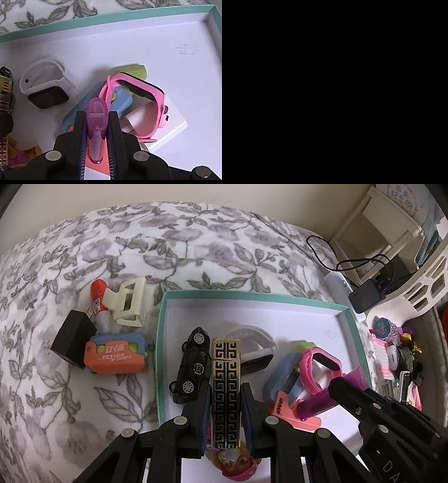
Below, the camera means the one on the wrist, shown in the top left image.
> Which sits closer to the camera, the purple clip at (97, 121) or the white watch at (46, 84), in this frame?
the purple clip
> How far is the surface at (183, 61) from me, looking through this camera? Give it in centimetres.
21.6 centimetres
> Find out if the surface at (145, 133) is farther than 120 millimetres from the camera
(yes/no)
yes
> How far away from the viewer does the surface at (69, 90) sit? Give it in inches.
7.8 inches
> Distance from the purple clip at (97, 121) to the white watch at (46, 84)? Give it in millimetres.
92 millimetres
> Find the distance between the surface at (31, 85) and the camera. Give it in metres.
0.216 metres
